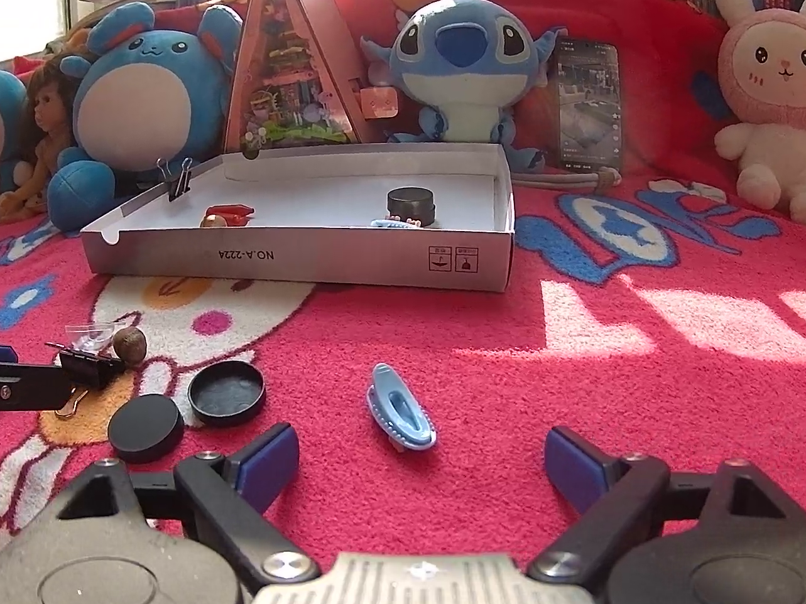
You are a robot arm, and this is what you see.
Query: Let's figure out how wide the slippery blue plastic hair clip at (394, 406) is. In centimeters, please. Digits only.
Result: 1.7
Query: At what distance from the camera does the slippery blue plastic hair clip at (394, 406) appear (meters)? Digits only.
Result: 0.174
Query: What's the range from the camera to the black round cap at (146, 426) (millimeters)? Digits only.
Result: 158
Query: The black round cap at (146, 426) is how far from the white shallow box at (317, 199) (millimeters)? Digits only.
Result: 276
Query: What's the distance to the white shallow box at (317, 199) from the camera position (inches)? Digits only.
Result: 15.4
